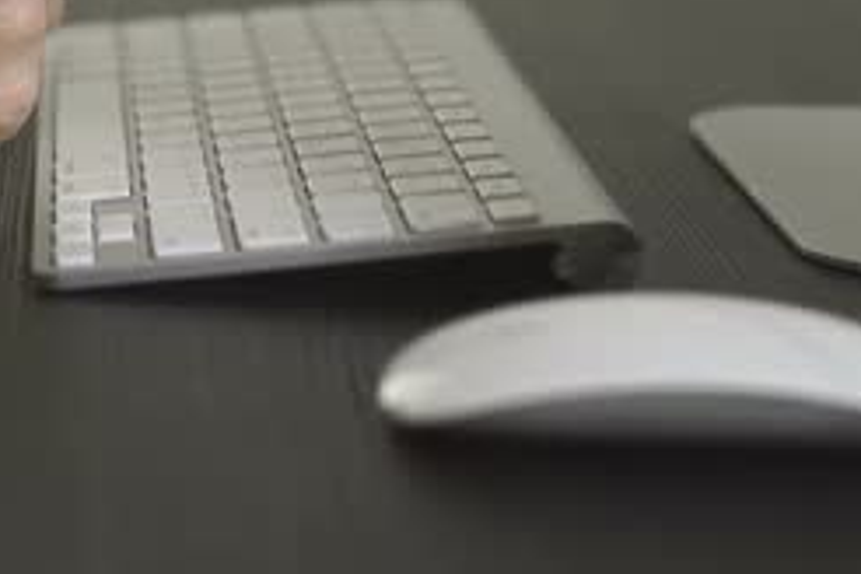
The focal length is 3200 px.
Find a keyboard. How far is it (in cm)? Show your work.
Pixel: (299, 145)
Opposite edges: (40, 145), (586, 166)
Size in pixels = √((586 - 40)² + (166 - 145)²) = 546 px
Actual size ≈ 13.3 cm
Depth = focal length · actual size / size in pixels = 3200 · 13.3 / 546 = 77.9 cm
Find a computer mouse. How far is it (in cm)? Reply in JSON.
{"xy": [680, 379], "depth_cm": 63.5}
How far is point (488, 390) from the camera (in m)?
0.642
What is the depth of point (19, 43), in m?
0.788
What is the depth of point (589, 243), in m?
0.725
